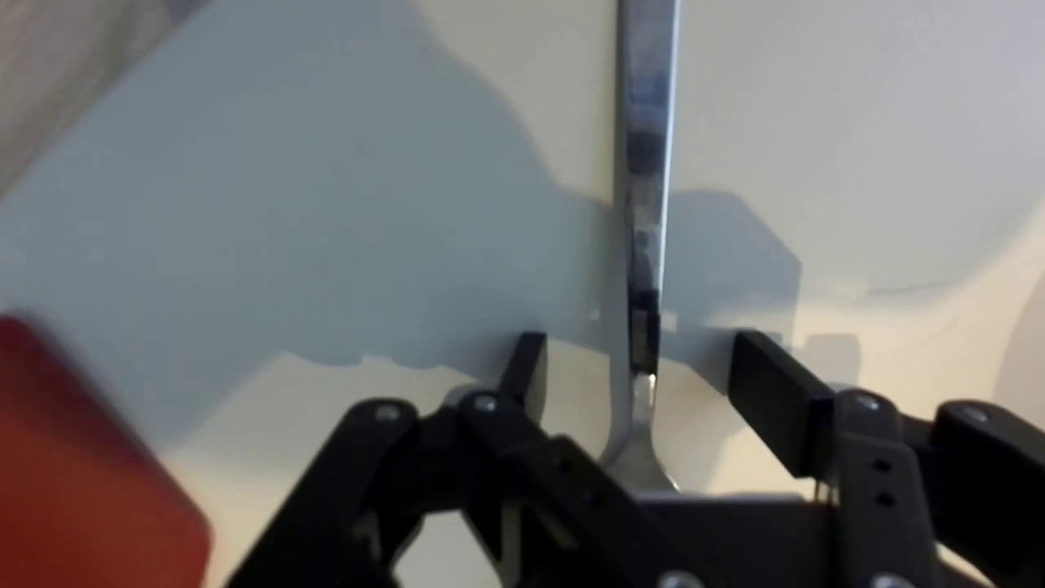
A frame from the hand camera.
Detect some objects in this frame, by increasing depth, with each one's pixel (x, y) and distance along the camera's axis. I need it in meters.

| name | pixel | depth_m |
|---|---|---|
| silver metal spoon | [648, 28] | 0.138 |
| red plastic object | [83, 505] | 0.163 |

